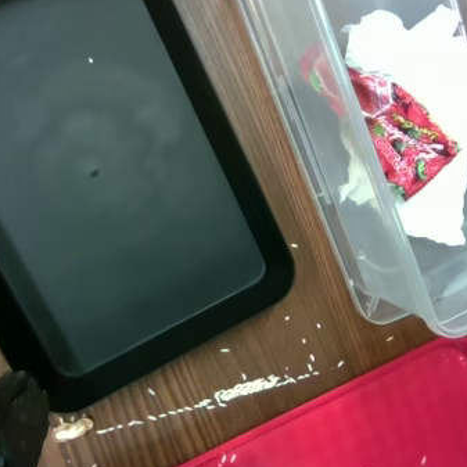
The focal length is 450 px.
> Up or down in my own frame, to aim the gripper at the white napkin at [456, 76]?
To aim directly at the white napkin at [456, 76], the end effector must shift, in its own frame, up.
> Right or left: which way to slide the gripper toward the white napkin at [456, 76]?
Confirmed: right.
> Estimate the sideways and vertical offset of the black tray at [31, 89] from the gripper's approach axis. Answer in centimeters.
To line the gripper up with the black tray at [31, 89] in its own frame, it should move 15.3 centimeters left and 2.9 centimeters up.
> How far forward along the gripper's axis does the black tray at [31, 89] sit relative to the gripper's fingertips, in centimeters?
Approximately 24.0 centimeters.
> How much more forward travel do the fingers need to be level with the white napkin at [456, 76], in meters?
0.287 meters forward.
